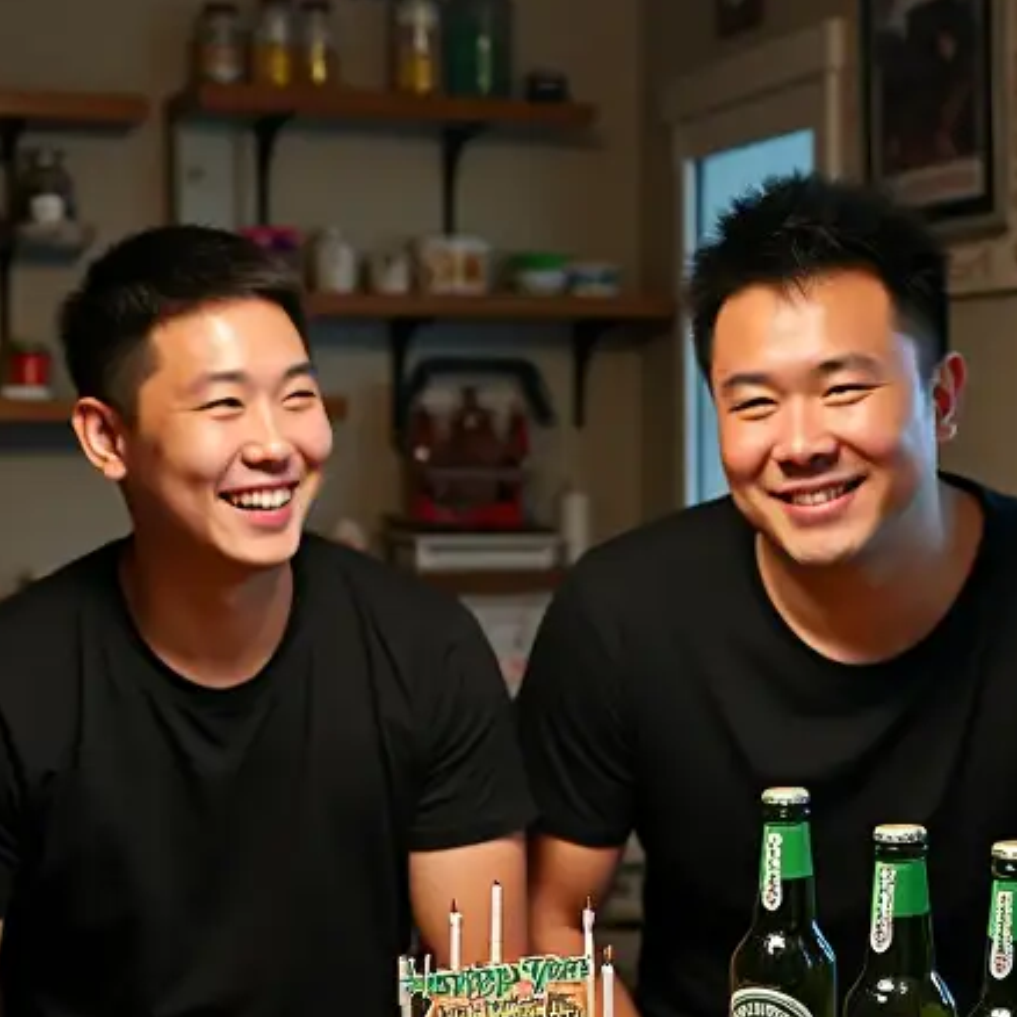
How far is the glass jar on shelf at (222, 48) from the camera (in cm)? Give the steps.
Opposite edges: (219, 0), (219, 86)
Real size ≈ 17.2 cm
Apparent size = 86 − 0 = 86 px
Focal length ≈ 2390 px
Distance = focal length × real size ÷ apparent size = 2390 × 17.2 ÷ 86 = 478.0 cm
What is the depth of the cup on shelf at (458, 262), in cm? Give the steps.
Opposite edges: (415, 265), (491, 265)
Real size ≈ 16.1 cm
Apparent size = 491 − 415 = 76 px
Distance = focal length × real size ÷ apparent size = 2390 × 16.1 ÷ 76 = 506.3 cm
